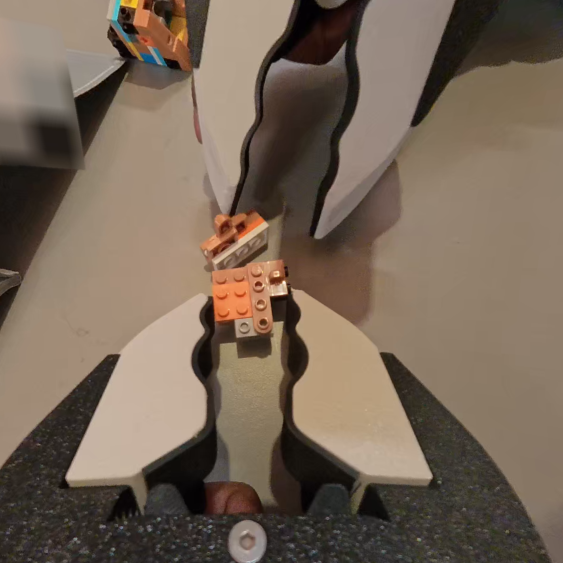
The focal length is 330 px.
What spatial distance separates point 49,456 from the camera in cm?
5.8

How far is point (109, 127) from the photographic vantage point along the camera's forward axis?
19.7 cm

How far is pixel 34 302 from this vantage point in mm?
151

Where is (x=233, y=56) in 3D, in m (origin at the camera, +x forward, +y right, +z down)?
(0.122, -0.018, -0.076)

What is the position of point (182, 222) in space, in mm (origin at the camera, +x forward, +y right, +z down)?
(175, -54, -31)

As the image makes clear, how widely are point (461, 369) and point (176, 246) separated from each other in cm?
15.1

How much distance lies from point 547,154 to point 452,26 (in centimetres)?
12.9

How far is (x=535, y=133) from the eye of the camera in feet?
0.700

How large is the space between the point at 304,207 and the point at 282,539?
15.9 cm

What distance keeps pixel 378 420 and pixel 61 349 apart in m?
0.145

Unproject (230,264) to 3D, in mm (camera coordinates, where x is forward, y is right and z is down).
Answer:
(161, -26, -7)

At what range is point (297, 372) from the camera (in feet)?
0.337

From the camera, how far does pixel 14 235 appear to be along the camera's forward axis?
16.5cm

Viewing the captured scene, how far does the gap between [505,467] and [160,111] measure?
0.256 meters

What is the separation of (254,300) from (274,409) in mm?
50

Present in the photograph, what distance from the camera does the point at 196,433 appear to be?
0.215 ft

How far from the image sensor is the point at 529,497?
5.31 inches

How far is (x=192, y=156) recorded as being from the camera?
193 mm
